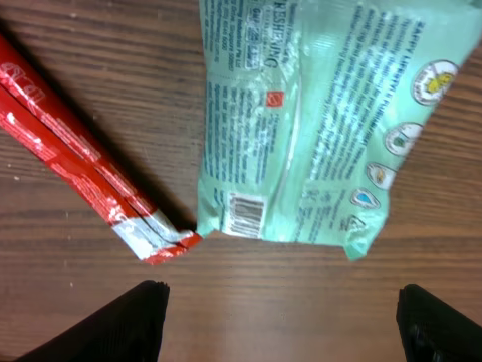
The long red packet, left of the hand or right of it?
left
Is the barcode at (244, 222) less than 7.8 cm away from the gripper tips or not? True or false?
true
How far must I push the gripper forward so the fingertips line up with the long red packet (centimetres)?
4.0 cm
camera image wise should i go up or down to be aiming at the long red packet
up
